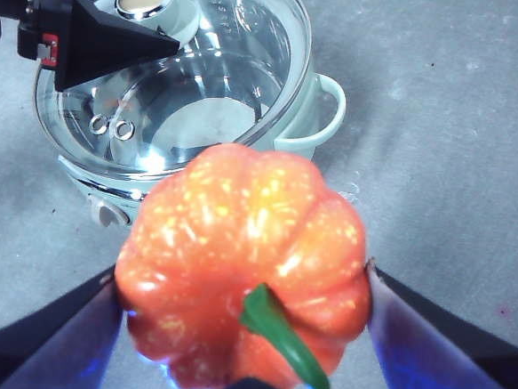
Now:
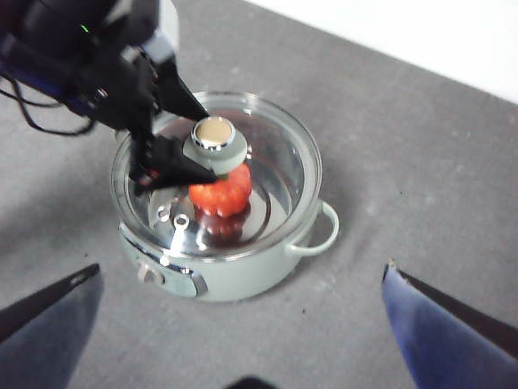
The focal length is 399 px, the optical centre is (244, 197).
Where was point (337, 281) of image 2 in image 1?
[362, 189]
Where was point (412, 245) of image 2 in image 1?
[457, 126]
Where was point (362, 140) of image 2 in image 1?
[373, 12]
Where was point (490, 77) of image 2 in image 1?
out of view
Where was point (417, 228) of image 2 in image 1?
[460, 104]
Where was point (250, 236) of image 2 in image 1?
hidden
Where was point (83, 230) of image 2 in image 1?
[47, 184]
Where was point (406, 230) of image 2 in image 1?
[446, 110]
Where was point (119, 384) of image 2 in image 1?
hidden
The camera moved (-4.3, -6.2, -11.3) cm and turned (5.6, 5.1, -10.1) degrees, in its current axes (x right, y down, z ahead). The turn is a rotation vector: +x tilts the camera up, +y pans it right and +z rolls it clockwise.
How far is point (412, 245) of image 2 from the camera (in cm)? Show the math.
In image 1: (457, 126)
Lens distortion: small
With the camera's turn undone = (457, 126) rotated by (-5.6, -5.1, 10.1) degrees = (417, 201)
Shift in y = 201 - 245 = -44 px
Pixels from centre = 201 - 197 = 4 px
Depth = (focal length * move down - pixels from centre * move ahead) / shift = (399 * (-6.2) - 4 * (-11.3)) / (-44) = (-2473.8 - (-45.2)) / (-44) = -2428.6 / (-44) = 55.2 cm
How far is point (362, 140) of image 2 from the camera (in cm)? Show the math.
In image 1: (373, 12)
Lens distortion: small
With the camera's turn undone = (373, 12) rotated by (-5.6, -5.1, 10.1) degrees = (356, 82)
Shift in y = 82 - 140 = -58 px
Pixels from centre = 82 - 197 = -115 px
Depth = (focal length * move down - pixels from centre * move ahead) / shift = (399 * (-6.2) - (-115) * (-11.3)) / (-58) = (-2473.8 - 1299.5) / (-58) = -3773.3 / (-58) = 65.1 cm
